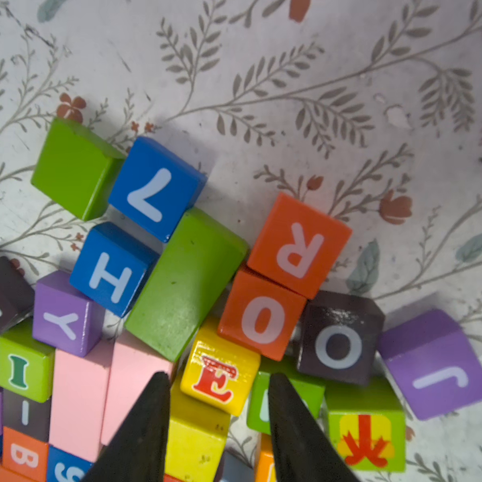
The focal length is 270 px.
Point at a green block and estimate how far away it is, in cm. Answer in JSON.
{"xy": [205, 253], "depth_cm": 11.0}
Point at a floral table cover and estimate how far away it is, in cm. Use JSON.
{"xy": [419, 114], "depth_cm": 9.9}
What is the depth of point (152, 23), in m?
0.108
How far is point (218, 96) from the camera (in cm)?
11.0
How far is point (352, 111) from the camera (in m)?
0.103
